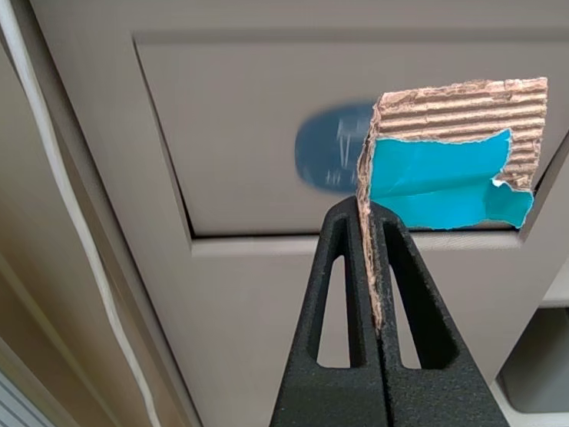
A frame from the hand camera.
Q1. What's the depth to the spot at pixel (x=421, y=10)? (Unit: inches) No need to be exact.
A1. I'd say 11 in.

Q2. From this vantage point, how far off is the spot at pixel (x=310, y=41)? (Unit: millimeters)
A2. It's roughly 305 mm from the lens.

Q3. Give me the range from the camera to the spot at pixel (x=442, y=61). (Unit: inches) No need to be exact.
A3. Close to 12 in.

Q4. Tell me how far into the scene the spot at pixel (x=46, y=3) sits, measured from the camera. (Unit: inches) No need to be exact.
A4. Somewhere near 12 in.

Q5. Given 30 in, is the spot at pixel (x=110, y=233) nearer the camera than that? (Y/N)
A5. Y

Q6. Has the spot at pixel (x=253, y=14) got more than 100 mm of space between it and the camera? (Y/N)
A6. Y

